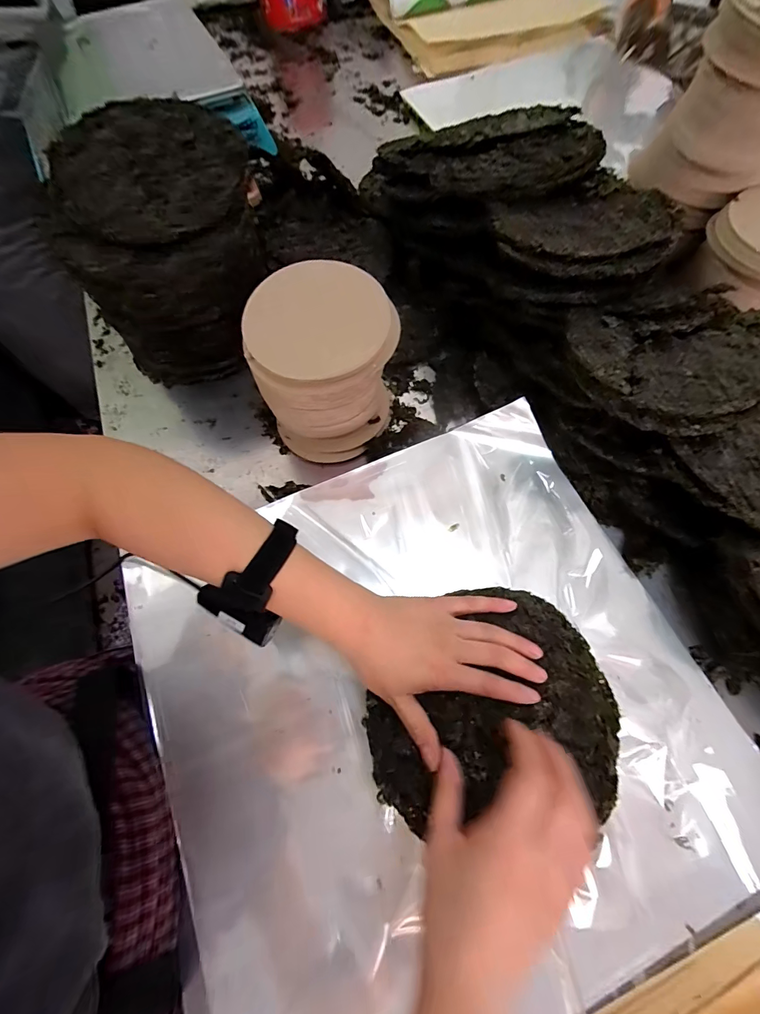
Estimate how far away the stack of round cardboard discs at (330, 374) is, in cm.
45.4
